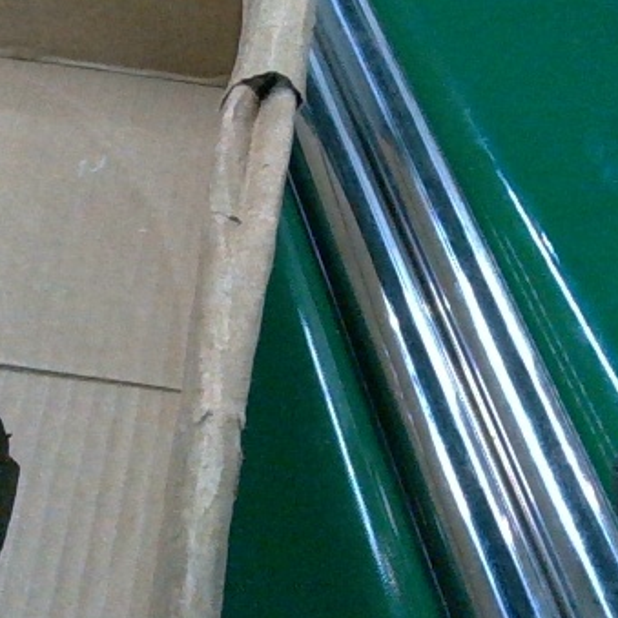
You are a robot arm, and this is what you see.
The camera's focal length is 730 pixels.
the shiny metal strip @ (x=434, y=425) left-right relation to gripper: right
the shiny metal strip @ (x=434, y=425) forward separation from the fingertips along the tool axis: 0.138 m
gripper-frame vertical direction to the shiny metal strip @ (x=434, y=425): down
